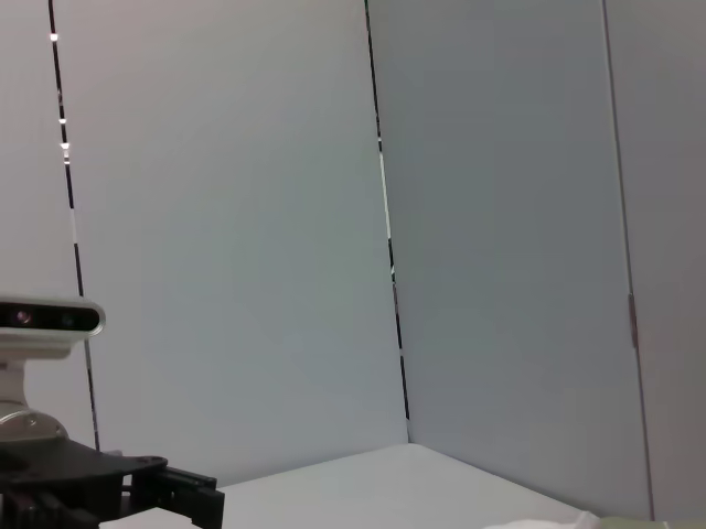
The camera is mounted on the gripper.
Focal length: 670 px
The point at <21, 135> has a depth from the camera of 76.7 centimetres.
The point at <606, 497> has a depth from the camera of 63.1 centimetres.
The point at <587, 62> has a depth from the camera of 59.8 centimetres.
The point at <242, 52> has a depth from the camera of 86.5 centimetres.
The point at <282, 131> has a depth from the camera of 88.3 centimetres.
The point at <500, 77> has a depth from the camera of 70.3 centimetres.
